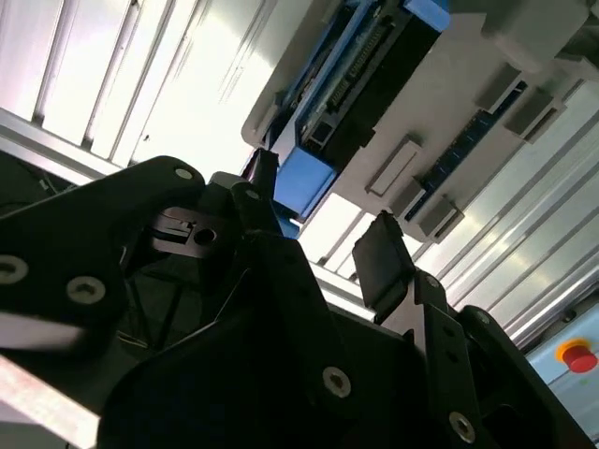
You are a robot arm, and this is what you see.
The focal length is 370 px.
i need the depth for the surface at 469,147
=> Roughly 0.291 m.
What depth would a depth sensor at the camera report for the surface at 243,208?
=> Roughly 0.104 m.
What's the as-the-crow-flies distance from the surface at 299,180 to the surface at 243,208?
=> Roughly 0.061 m.
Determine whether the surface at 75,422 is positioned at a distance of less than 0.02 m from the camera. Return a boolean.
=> False
